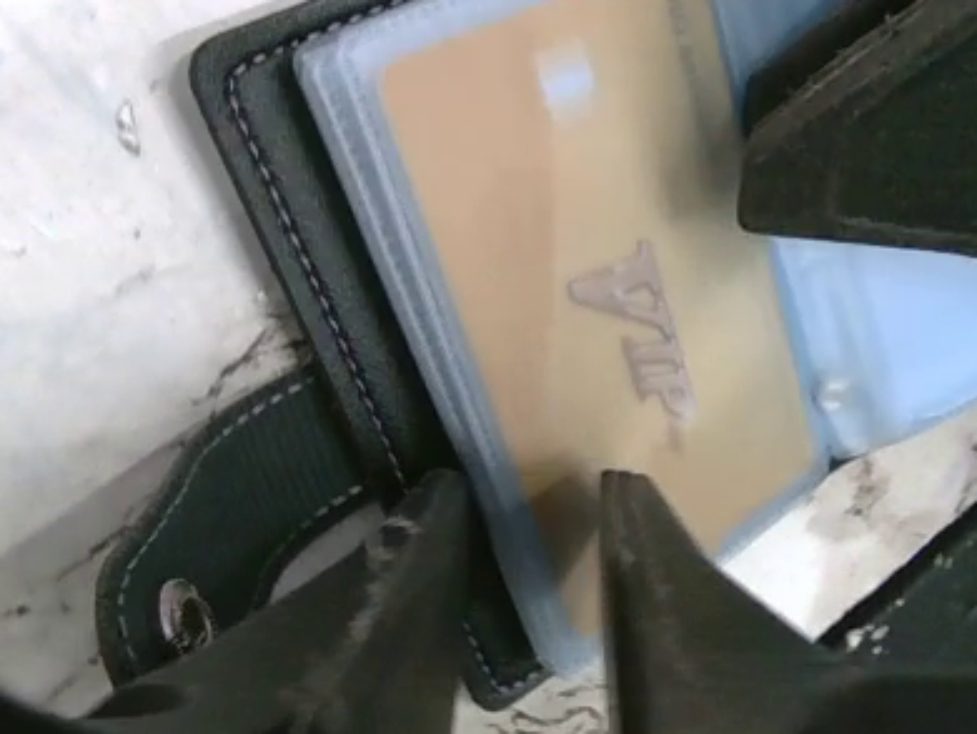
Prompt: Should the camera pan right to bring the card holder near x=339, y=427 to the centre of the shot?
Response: no

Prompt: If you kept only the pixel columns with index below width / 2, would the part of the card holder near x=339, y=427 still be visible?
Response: yes

